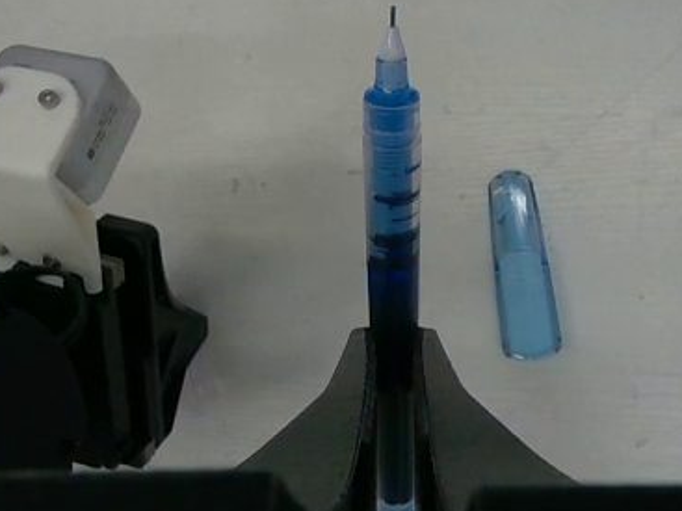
| camera range gap the surface at (x=632, y=179) over the uncapped blue pen @ (x=393, y=181) | 8.0 inches |
